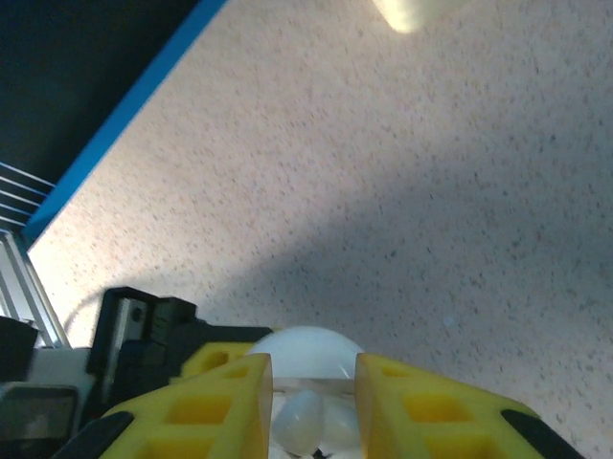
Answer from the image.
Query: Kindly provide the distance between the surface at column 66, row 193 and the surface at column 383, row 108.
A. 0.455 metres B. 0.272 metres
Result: A
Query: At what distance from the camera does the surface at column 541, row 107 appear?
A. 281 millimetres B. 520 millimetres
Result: A
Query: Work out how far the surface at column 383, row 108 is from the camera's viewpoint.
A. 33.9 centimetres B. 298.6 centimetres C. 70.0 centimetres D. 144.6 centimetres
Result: A
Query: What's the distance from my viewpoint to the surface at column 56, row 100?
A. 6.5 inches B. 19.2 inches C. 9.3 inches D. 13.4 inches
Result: B
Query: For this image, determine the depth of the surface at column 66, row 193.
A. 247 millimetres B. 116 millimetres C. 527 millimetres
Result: C
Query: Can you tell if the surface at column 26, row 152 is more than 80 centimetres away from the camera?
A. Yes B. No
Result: B
